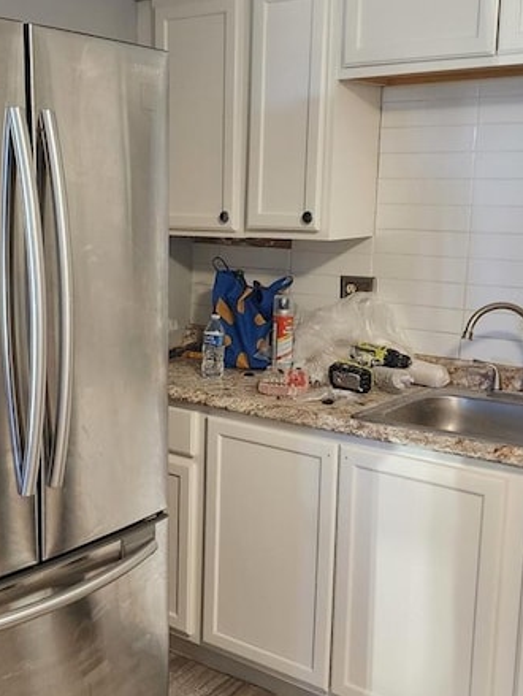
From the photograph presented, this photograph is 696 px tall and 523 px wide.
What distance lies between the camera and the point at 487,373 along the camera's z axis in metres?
2.79

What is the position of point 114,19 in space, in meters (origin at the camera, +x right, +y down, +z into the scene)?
(-0.49, -1.10, 3.05)

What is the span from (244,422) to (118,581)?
2.45 ft

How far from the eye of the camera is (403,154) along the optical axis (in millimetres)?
2912

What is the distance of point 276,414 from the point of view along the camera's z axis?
2.49 metres

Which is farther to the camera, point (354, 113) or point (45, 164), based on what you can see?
point (354, 113)

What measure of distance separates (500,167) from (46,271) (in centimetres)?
156

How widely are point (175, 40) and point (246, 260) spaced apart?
787mm

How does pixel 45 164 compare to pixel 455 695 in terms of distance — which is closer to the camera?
pixel 45 164

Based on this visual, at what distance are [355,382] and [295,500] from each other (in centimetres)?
41

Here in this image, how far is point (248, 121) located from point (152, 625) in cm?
159

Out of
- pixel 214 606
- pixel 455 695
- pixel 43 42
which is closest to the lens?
pixel 43 42

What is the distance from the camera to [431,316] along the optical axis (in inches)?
115

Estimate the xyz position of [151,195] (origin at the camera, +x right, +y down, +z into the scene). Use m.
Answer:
(-0.23, -0.32, 1.92)

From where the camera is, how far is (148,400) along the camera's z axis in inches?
77.5

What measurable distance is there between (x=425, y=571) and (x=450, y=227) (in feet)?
3.50

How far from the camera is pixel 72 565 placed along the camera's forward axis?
1.85m

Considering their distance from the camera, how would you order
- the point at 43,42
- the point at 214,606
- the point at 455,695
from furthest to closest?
1. the point at 214,606
2. the point at 455,695
3. the point at 43,42

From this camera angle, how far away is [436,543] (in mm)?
2303

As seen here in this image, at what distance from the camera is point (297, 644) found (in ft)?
8.49

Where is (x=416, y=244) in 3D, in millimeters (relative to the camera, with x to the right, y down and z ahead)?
(476, -320, 2928)

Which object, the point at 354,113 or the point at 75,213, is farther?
the point at 354,113

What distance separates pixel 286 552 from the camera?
2.57 metres
